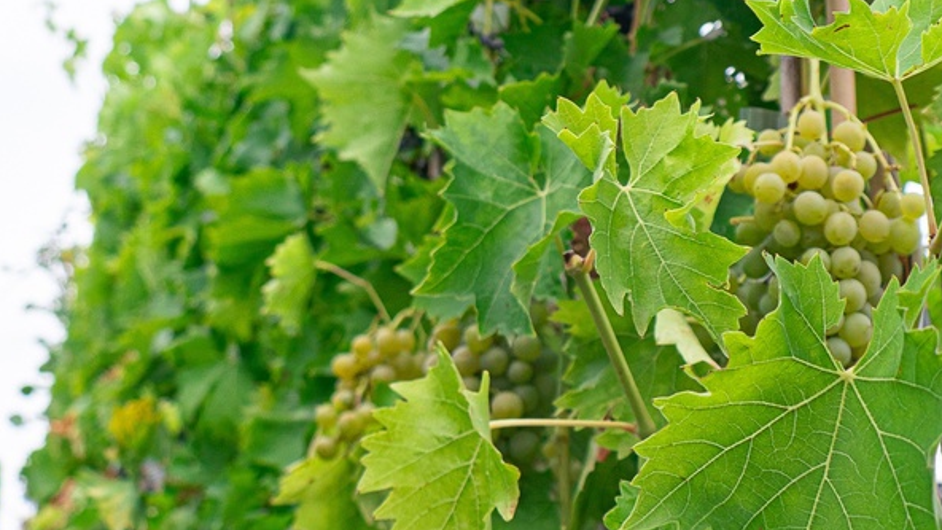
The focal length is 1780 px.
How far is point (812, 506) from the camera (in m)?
0.69
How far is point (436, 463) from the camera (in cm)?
86.7
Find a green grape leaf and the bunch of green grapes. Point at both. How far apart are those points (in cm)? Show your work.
Green grape leaf: pixel (818, 484), depth ≈ 68.8 cm
Bunch of green grapes: pixel (823, 222), depth ≈ 82.6 cm
Gap across the image ≈ 9.5 cm
Depth gap = 82.6 - 68.8 = 13.8 cm
Total distance = √(gap across the image² + depth gap²) = √(9.5² + 13.8²) = 16.8 cm
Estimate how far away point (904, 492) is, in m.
0.68
